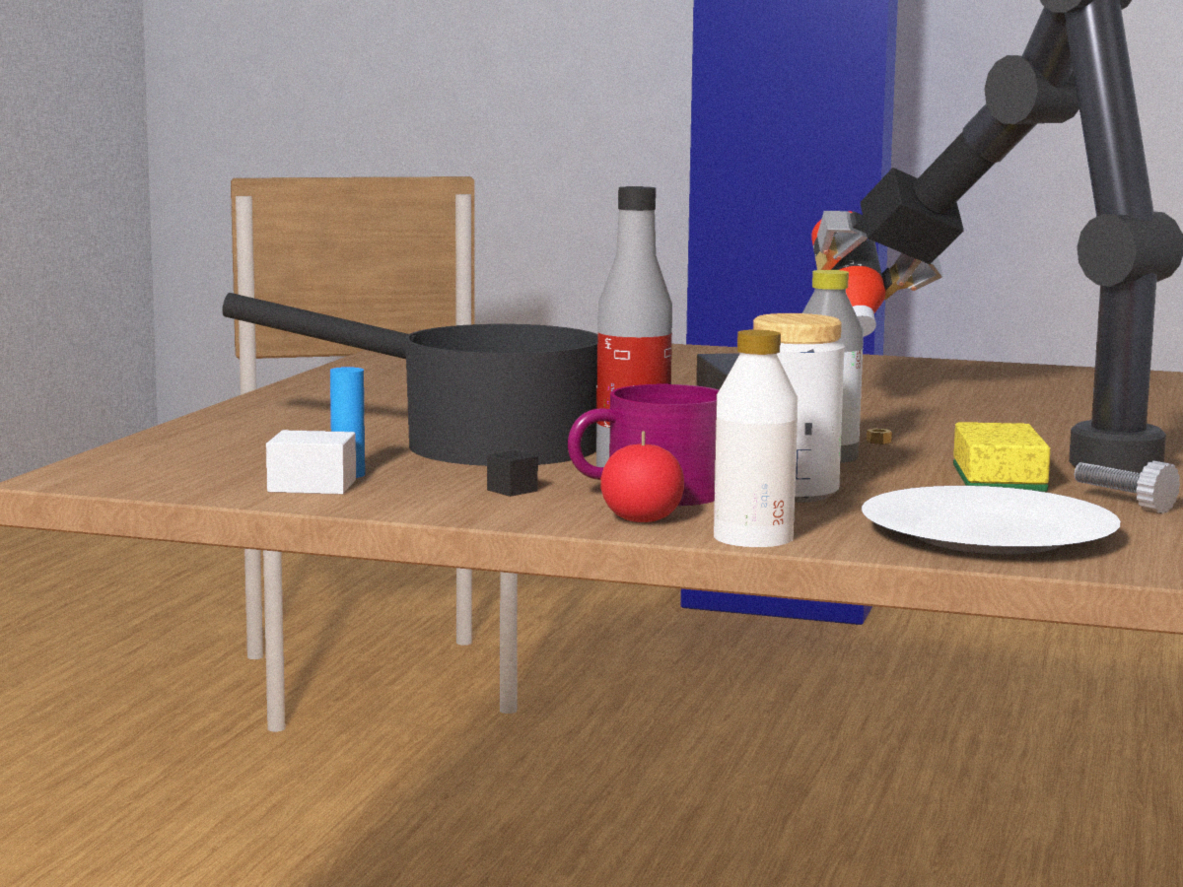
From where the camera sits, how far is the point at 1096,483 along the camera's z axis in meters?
1.495

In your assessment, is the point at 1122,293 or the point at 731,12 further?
the point at 731,12

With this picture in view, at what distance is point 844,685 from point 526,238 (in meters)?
1.529

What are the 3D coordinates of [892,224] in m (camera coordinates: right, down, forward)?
(0.273, -0.199, 1.752)

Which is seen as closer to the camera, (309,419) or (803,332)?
(803,332)

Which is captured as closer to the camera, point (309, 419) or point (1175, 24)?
point (309, 419)

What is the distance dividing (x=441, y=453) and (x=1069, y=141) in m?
2.475

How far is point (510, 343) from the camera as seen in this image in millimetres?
1743

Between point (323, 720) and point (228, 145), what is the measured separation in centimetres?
213.1

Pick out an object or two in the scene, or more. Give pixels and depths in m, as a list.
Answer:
- bolt [1146,485]: 1.448 m
- plate [991,518]: 1.421 m

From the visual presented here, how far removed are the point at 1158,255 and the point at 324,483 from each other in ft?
2.267

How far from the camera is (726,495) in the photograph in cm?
135.2

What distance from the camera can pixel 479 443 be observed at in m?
1.596

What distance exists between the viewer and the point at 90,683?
3.305 m

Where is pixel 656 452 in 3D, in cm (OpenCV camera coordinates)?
(4.7, 0.7, 139.9)

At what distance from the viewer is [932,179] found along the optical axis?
1733mm

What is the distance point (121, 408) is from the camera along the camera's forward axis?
499.2 cm

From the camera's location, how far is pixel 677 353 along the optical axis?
7.211 ft
